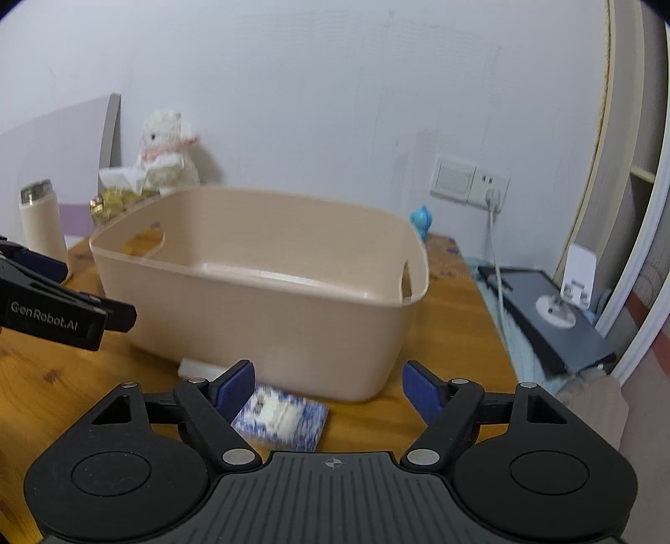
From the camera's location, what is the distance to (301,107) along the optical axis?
21.86 inches

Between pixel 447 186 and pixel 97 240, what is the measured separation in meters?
0.62

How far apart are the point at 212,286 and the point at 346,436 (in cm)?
15.5

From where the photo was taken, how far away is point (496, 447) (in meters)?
0.06

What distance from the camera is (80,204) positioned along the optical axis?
0.59m

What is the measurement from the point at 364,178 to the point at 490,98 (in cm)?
33.1

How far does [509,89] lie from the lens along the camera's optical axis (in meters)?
0.47

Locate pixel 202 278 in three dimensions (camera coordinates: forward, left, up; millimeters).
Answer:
(189, 86, 8)

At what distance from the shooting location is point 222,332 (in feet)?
0.71

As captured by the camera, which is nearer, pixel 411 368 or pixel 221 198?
pixel 411 368

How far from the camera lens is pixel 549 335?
455 mm

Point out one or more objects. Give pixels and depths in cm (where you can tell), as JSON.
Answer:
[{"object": "small blue figurine", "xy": [421, 222]}, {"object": "blue-and-white patterned pack", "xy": [282, 416], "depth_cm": 21.9}]

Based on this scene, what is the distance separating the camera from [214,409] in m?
0.07

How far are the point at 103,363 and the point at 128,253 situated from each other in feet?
0.83

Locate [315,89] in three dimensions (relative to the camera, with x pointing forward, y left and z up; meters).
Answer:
(0.532, 0.042, 0.406)

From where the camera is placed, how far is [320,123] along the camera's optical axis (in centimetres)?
57.1

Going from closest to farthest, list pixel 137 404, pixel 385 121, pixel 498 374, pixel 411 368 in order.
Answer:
1. pixel 137 404
2. pixel 411 368
3. pixel 498 374
4. pixel 385 121

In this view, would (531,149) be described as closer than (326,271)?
No
